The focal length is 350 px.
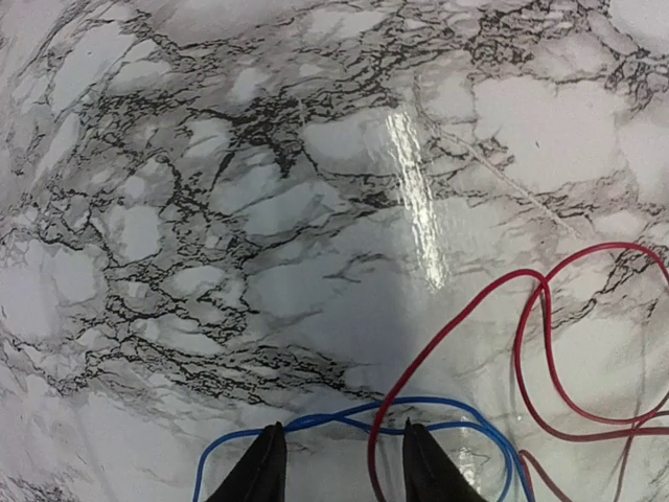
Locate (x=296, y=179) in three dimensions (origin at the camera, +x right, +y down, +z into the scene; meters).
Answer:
(-0.014, -0.025, 0.111)

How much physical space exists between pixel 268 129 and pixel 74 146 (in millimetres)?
98

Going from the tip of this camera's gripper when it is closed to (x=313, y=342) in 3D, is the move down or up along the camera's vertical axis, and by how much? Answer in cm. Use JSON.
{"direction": "up", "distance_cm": 2.6}

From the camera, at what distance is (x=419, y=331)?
0.353 feet

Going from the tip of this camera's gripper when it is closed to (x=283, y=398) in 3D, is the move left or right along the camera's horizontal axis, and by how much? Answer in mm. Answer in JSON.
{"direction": "left", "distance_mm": 21}

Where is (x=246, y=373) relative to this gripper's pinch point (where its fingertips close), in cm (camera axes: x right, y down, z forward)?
(-3.4, -1.3, 2.2)

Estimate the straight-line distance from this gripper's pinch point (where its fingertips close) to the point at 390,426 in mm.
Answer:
23

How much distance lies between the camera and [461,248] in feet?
0.346

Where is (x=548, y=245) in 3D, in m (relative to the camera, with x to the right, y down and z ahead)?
(0.067, -0.004, 0.102)

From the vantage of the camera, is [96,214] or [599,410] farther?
[96,214]

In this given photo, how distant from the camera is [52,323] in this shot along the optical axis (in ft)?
0.421

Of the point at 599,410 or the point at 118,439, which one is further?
the point at 118,439

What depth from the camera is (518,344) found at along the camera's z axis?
10.3 cm

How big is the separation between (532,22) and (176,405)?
0.201 metres

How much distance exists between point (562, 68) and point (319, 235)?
0.355ft

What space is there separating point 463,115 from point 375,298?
2.60 inches

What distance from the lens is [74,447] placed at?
0.130 m

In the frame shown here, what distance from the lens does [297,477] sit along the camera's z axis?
0.374ft

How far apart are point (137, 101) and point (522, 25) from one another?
154mm

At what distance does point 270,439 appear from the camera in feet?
0.267

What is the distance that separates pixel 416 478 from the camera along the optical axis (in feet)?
0.246

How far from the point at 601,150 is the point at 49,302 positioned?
9.50 inches

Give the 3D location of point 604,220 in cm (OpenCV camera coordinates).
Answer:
(9.1, -1.3, 9.8)

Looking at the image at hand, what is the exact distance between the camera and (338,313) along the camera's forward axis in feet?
0.363

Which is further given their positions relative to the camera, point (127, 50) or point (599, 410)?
point (127, 50)
